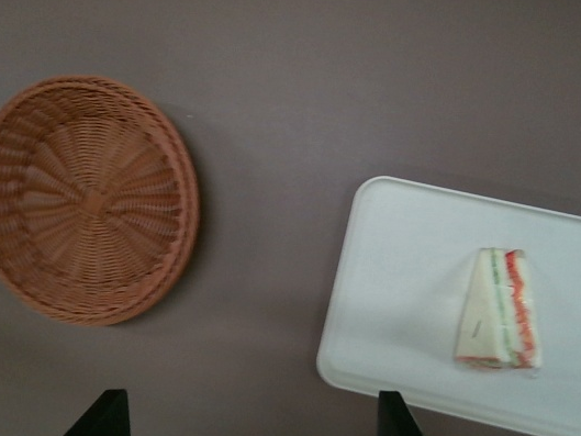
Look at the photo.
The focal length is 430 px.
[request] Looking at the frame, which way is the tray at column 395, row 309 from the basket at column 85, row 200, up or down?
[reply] Down.
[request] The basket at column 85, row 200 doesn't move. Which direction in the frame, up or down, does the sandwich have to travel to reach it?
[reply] Up.
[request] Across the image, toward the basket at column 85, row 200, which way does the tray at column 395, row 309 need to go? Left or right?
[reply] Left.
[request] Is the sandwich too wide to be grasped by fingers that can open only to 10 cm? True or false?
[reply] False.
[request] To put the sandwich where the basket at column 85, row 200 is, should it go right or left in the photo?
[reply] Left.
